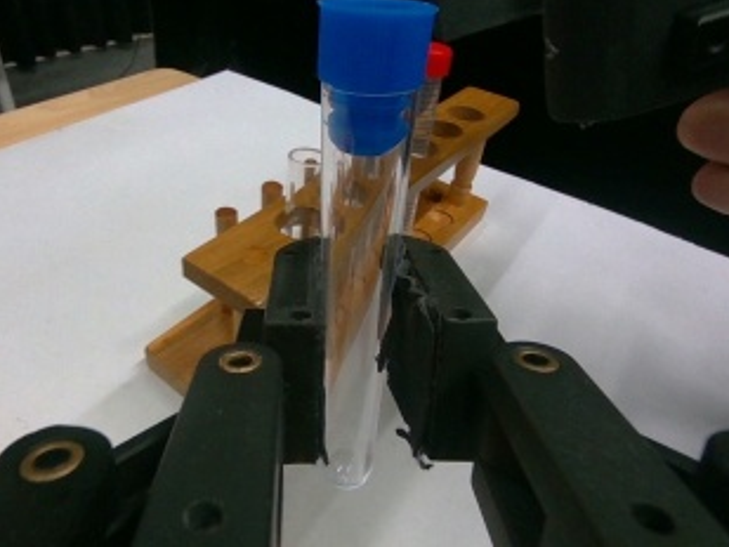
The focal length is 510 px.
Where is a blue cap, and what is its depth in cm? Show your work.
Pixel: (376, 29)
Edges: (319, 44), (428, 44)
Size in the image = 428 − 319 = 109 px
Actual size ≈ 1.2 cm
Depth = focal length × actual size / size in the image = 510 × 1.2 / 109 = 5.6 cm
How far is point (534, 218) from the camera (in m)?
0.38
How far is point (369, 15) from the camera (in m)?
0.06
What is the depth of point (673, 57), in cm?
8.6
